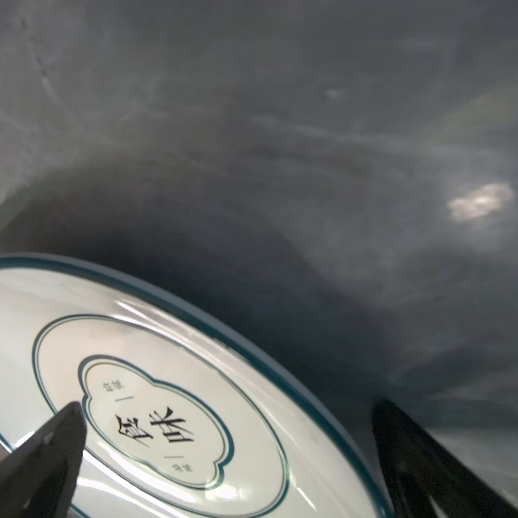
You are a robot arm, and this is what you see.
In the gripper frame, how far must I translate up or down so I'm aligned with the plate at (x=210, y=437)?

3.7 centimeters down

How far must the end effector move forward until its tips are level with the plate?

1.7 centimeters

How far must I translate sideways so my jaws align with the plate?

0.6 centimeters to the left

